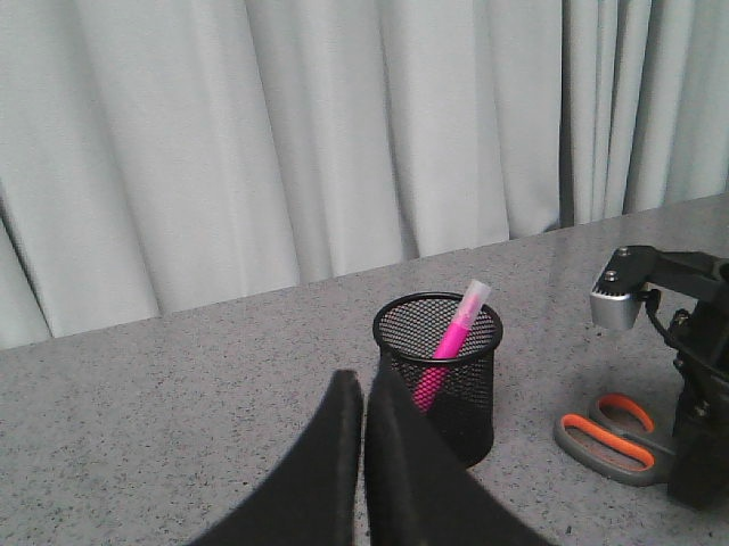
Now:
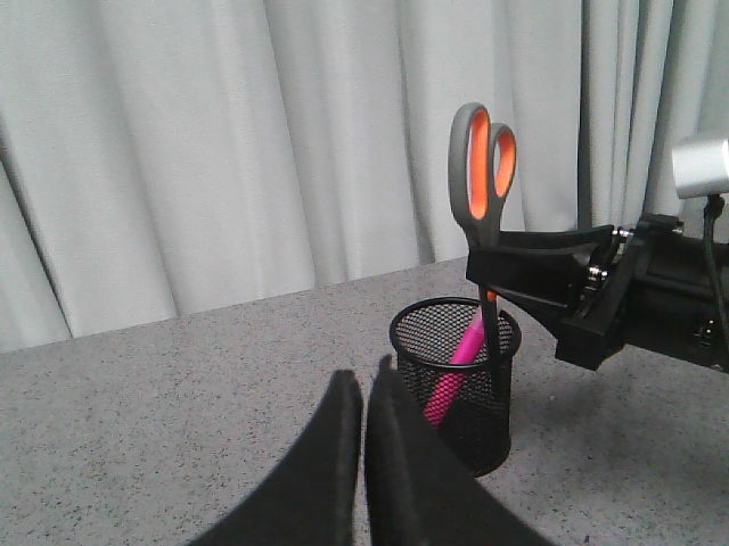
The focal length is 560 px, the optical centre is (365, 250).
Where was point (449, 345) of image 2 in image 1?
[432, 340]
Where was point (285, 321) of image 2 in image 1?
[269, 318]
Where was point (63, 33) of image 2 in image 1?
[39, 29]
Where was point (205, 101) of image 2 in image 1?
[185, 98]
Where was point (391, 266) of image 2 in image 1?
[375, 262]
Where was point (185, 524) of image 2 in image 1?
[168, 524]
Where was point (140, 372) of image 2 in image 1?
[122, 372]
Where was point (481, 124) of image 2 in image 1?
moved
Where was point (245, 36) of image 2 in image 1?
[225, 32]
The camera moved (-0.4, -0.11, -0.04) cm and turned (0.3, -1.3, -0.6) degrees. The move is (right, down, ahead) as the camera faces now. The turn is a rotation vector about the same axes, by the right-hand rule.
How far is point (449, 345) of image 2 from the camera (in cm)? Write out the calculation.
Match in image 1: (432, 340)
Lens distortion: small
Without the rotation = (432, 340) rotated by (-0.3, 1.3, 0.6) degrees = (444, 344)
Parallax in x = 444 − 449 = -5 px, too small to triangulate
Depth by eye ≈ 42.1 cm
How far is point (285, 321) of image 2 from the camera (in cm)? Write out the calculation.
Match in image 1: (269, 318)
Lens distortion: small
Without the rotation = (269, 318) rotated by (-0.3, 1.3, 0.6) degrees = (281, 320)
Parallax in x = 281 − 285 = -4 px, too small to triangulate
Depth by eye ≈ 60.2 cm
